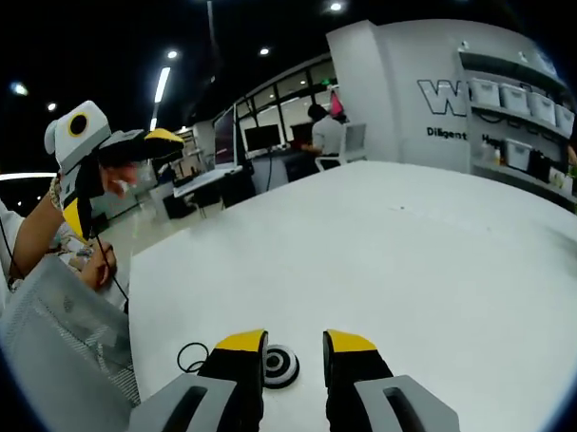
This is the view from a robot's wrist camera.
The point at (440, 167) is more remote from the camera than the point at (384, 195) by 33.0 cm.
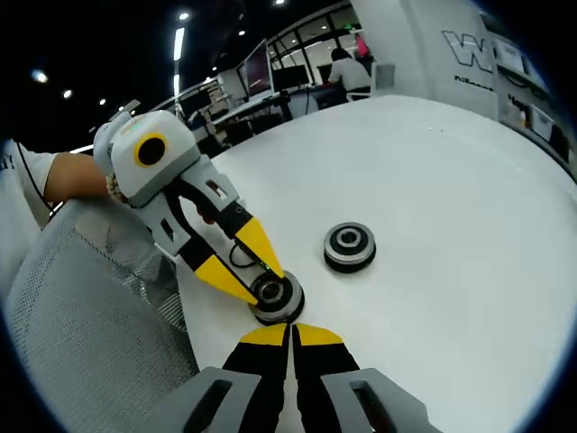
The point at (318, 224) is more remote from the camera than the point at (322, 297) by 5.8 cm.
